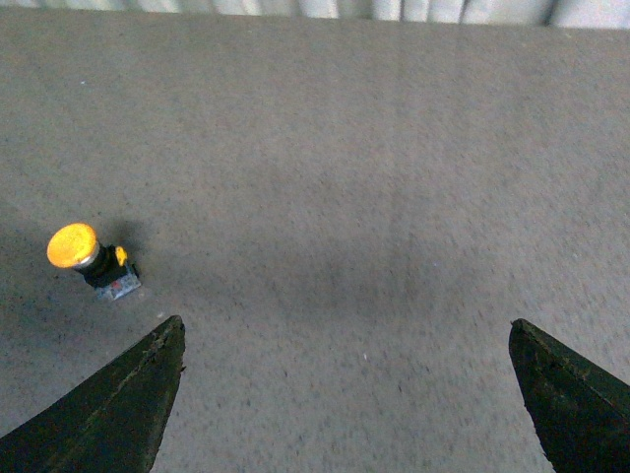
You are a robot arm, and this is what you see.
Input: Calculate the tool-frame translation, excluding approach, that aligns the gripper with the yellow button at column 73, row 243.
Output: left by 19.5 centimetres, down by 8.2 centimetres
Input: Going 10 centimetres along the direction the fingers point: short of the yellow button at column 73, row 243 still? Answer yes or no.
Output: yes
